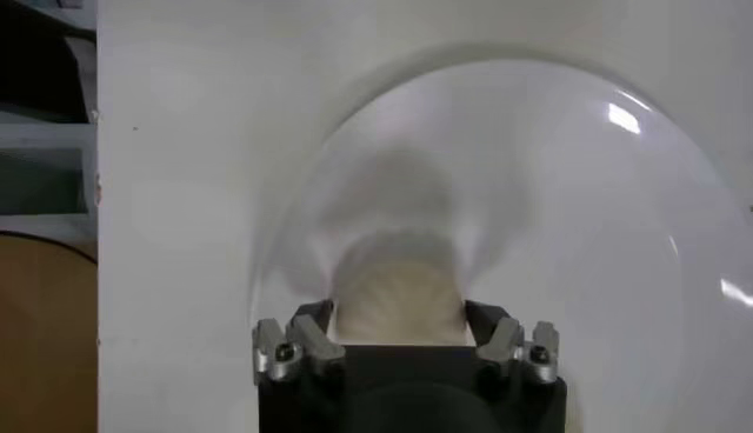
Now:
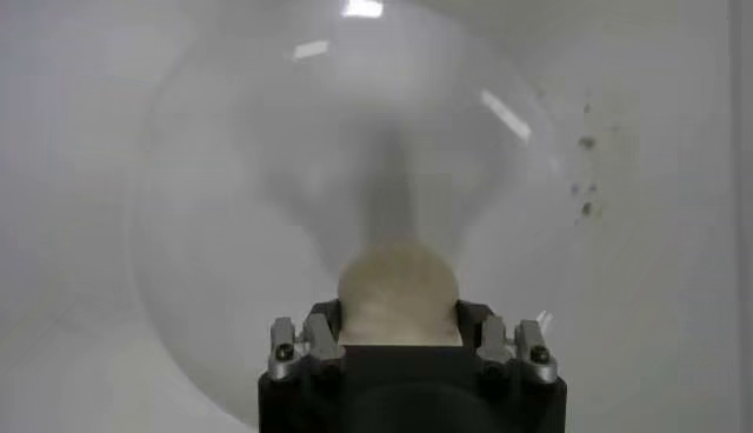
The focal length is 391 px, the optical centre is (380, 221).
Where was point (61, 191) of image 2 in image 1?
[175, 299]
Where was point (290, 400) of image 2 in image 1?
on the gripper
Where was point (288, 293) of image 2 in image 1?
hidden
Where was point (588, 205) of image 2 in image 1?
out of view
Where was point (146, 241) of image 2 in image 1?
hidden
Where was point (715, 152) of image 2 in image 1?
out of view
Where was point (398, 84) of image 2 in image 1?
[541, 157]
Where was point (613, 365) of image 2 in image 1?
out of view
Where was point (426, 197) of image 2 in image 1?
[575, 286]
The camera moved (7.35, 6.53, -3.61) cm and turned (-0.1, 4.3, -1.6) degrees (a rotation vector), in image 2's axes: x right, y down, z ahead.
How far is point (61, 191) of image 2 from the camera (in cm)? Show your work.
In image 1: (175, 299)
Lens distortion: small
Without the rotation = (175, 299) rotated by (0.1, -4.3, 1.6) degrees = (134, 295)
Shift in y = 295 - 191 = 104 px
Pixels from centre = 295 - 221 = 74 px
Depth = (focal length * move down - pixels from centre * move ahead) / shift = (391 * 6.53 - 74 * (-3.61)) / 104 = (2553.23 - (-267.14)) / 104 = 2820.37 / 104 = 27.1 cm
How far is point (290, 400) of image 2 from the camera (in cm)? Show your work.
In image 1: it moves with the camera, so can't triangulate
Depth by eye ~ 13.4 cm
